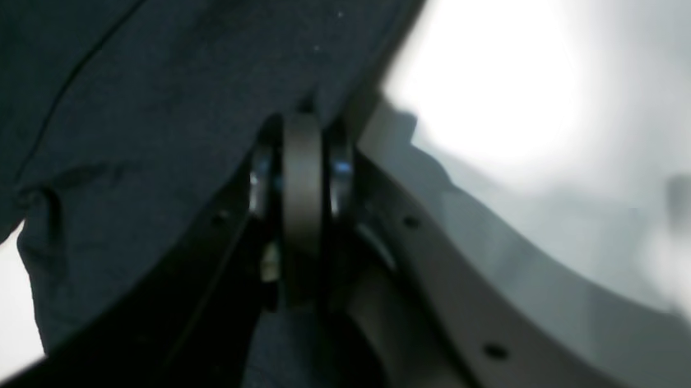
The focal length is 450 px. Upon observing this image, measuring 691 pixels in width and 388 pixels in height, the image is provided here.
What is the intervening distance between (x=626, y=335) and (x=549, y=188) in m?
0.033

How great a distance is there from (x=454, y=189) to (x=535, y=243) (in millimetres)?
20

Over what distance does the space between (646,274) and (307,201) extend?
6.5cm

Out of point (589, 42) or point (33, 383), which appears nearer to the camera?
point (33, 383)

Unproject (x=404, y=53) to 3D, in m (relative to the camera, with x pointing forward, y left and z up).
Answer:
(0.096, -0.012, 0.030)

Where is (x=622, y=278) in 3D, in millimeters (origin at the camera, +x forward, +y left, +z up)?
(90, -53, -16)

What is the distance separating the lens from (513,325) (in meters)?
0.063

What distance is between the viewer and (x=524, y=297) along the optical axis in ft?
0.327

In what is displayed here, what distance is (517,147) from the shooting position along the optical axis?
0.091 m

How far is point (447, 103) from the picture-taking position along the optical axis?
0.096 meters

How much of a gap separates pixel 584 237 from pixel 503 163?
2.1 centimetres

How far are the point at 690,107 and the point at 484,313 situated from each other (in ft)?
0.165

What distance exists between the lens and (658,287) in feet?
0.288

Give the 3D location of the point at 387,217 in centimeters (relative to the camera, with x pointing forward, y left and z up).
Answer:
(8.3, -0.7, -0.4)

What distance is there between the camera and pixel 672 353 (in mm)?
90

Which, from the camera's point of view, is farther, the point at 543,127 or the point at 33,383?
the point at 543,127

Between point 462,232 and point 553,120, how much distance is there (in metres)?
0.030

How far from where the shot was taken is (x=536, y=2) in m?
0.084

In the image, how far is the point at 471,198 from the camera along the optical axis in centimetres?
9.9

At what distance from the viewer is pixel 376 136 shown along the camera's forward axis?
0.100m

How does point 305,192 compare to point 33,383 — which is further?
point 305,192
